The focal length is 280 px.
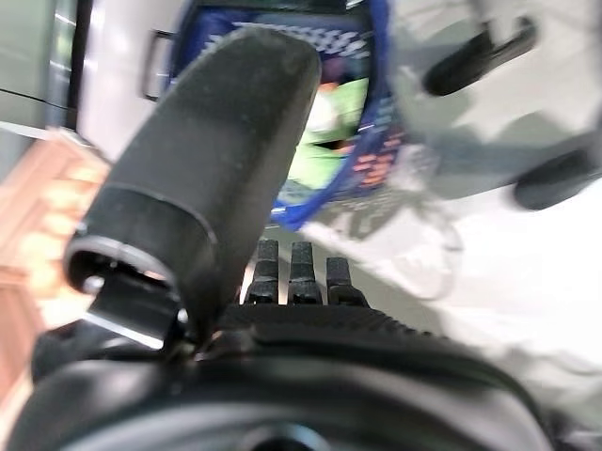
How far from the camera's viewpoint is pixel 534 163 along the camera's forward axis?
502 millimetres

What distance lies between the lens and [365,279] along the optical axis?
0.682 m

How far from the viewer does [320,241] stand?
75.6 cm

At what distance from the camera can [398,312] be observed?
63.7 centimetres

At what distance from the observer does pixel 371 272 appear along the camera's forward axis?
0.675 m

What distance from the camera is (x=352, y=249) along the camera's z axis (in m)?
0.703

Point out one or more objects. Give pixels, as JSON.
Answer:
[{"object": "basket", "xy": [371, 141]}]

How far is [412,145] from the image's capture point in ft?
2.056

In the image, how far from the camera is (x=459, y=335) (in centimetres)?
56.6
